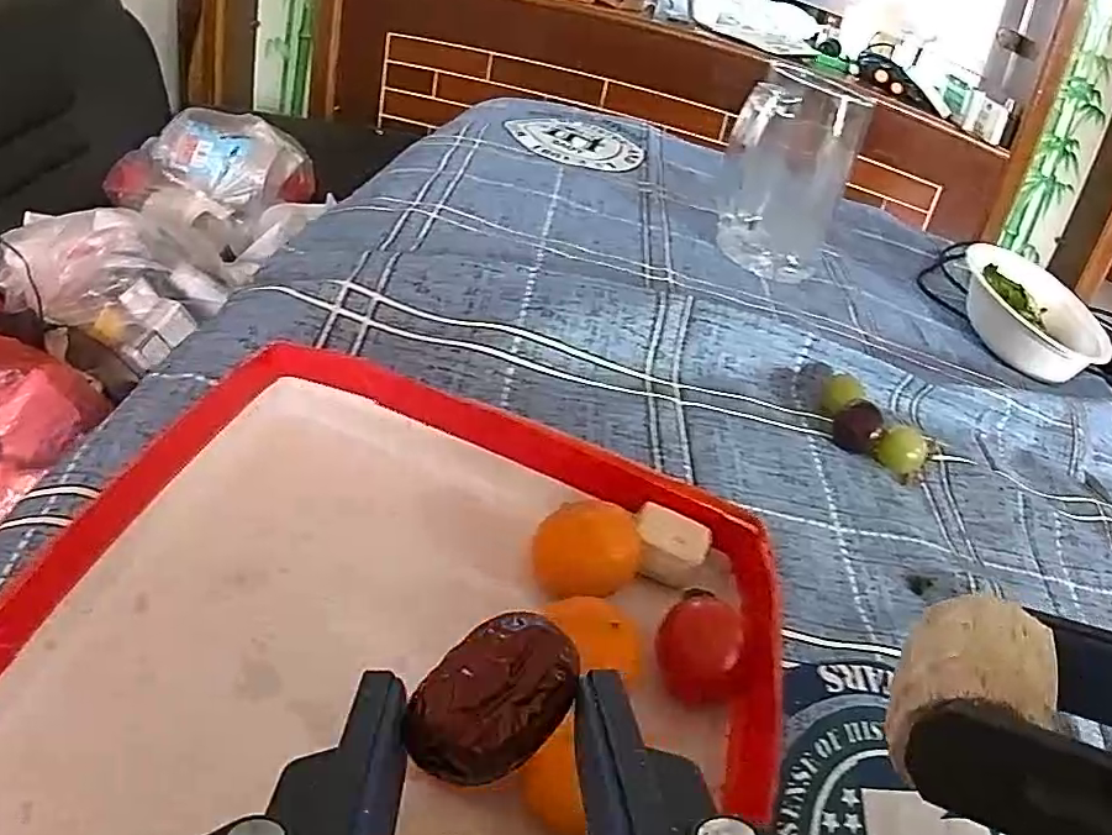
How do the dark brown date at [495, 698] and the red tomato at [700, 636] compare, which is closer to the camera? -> Weighing the dark brown date at [495, 698] against the red tomato at [700, 636] for camera distance, the nearer is the dark brown date.
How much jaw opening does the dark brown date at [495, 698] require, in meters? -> The width across the dark brown date at [495, 698] works out to 0.020 m.
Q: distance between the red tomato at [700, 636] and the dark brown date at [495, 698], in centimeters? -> Measured in 3D, the distance from the red tomato at [700, 636] to the dark brown date at [495, 698] is 12.7 cm.
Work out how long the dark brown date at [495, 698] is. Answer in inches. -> A ruler laid along the dark brown date at [495, 698] would read about 1.2 in.
